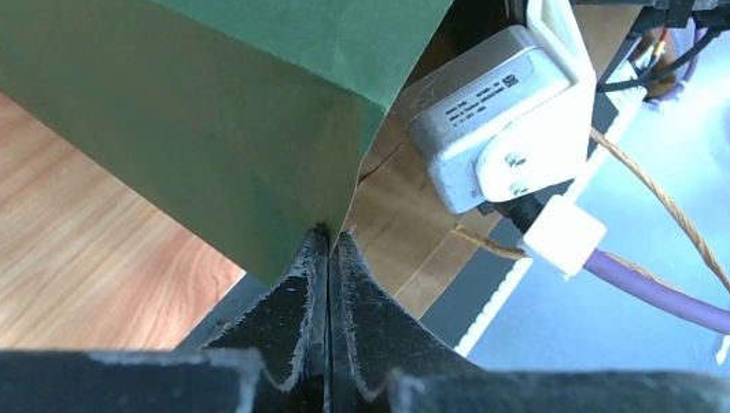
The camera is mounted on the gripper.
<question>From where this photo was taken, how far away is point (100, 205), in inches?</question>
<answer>12.5 inches</answer>
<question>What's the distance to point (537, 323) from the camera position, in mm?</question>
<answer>482 millimetres</answer>
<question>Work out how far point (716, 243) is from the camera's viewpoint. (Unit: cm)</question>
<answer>61.2 centimetres</answer>
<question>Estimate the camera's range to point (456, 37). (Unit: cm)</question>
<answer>23.1 centimetres</answer>
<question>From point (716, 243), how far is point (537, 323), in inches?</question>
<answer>10.2 inches</answer>
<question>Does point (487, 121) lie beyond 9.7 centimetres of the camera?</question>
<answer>Yes</answer>
